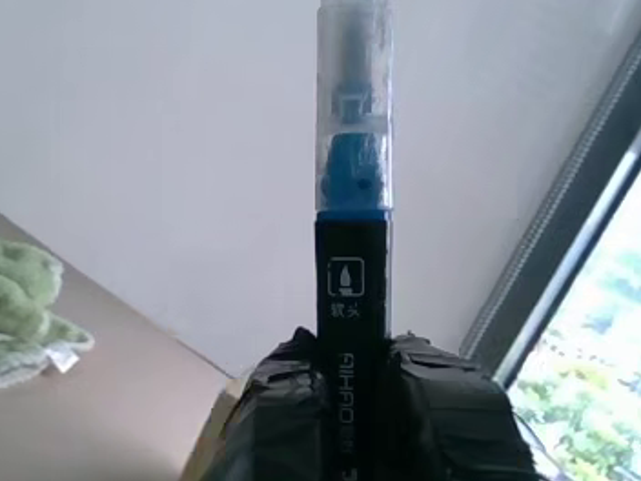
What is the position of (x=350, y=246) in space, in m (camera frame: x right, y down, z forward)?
(0.004, 0.001, 0.093)

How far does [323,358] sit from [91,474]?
1.278 ft

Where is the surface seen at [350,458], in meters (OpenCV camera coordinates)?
(0.004, 0.028, 0.090)

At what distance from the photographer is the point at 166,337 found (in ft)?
2.272

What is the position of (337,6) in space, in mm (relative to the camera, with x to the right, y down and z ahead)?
(2, -33, 104)

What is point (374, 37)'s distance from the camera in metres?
0.104

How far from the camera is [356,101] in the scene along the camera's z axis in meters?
0.100

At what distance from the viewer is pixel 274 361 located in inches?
3.65

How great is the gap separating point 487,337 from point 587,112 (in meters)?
0.247

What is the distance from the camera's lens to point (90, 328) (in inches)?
25.03

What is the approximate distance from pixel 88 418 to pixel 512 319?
1.532ft

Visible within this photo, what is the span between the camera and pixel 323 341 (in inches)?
3.65

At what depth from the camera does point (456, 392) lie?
77mm

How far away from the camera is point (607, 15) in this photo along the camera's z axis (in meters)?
0.703

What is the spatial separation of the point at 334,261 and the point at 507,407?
30 mm

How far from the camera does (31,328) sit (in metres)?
0.504
